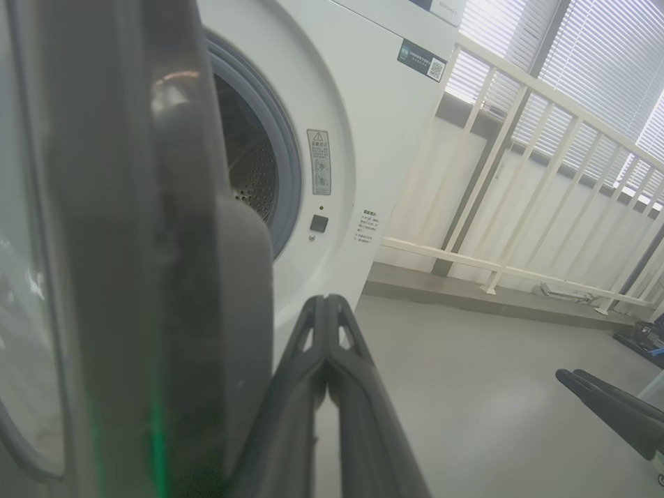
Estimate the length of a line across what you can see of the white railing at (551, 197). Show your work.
True size ≈ 87.5 cm
Edges: (516, 277), (589, 113)
Size in the image = √((589 − 516)² + (277 − 113)²) = 180 px
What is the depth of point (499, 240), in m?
1.813
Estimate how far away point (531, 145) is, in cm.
160.4
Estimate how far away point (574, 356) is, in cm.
160.4
